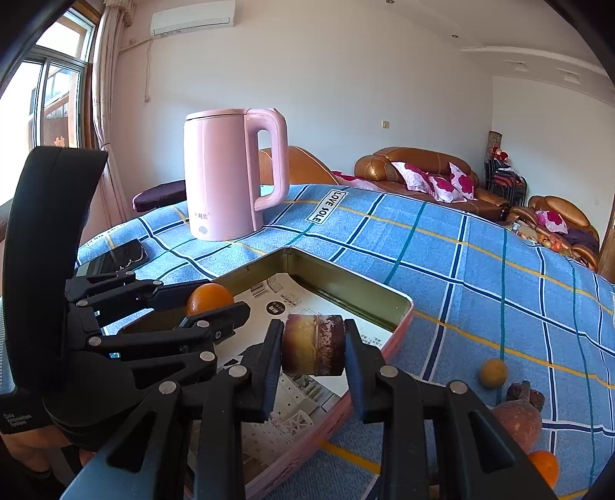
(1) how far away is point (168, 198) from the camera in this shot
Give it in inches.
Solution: Approx. 56.2 in
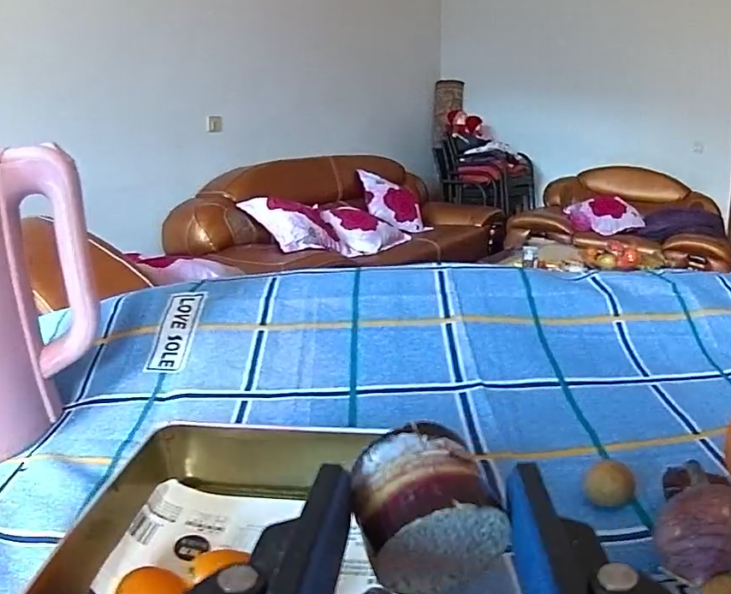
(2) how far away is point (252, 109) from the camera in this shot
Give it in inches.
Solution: Approx. 113.1 in
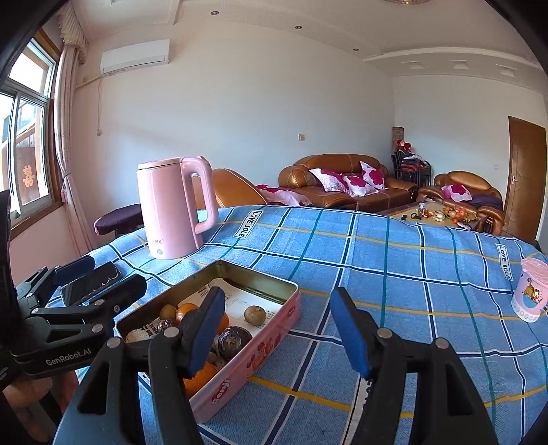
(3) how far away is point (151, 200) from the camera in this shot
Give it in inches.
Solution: Approx. 15.0 in
